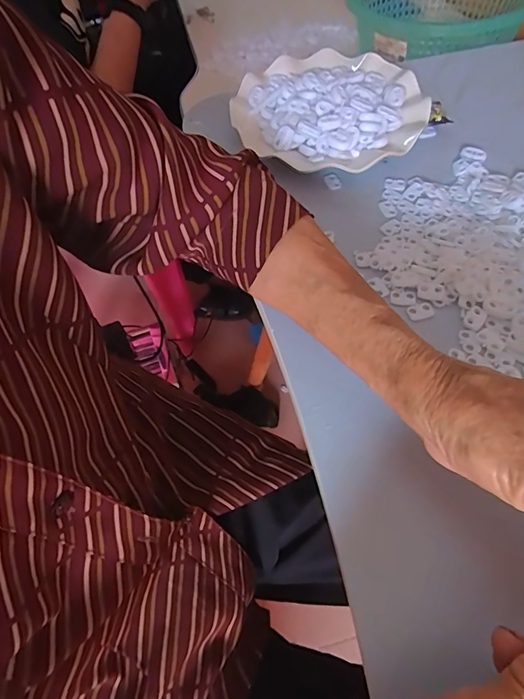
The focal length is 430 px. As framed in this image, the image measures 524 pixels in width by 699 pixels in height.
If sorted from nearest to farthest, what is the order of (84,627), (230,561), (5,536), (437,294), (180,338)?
(5,536)
(84,627)
(437,294)
(230,561)
(180,338)

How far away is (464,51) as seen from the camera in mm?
490

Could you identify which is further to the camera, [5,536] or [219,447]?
[219,447]

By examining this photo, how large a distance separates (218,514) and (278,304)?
20.9 cm

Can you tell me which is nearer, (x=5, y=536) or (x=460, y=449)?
(x=460, y=449)

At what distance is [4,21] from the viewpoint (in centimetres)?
18.4

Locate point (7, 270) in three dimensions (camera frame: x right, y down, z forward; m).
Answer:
(-0.125, -0.039, 0.216)

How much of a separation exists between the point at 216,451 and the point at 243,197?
0.765 feet

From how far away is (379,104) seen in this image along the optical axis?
1.309 feet

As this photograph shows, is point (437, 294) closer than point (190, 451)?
Yes

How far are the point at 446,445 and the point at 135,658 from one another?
291 mm

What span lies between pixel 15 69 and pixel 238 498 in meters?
0.34

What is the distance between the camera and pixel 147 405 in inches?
15.11

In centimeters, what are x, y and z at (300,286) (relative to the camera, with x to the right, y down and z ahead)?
(2.3, -3.7, 25.3)

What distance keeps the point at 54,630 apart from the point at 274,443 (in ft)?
0.80

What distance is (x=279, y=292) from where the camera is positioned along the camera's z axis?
0.27 meters

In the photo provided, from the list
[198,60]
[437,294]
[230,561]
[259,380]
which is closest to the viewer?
[437,294]

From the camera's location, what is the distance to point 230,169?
0.28 metres

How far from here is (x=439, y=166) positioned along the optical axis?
1.272 ft

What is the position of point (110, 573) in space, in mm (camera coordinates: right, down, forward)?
(-95, 140, 276)

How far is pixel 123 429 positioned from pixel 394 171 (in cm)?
31.9

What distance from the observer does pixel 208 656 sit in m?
0.35

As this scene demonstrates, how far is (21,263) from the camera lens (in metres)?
0.22
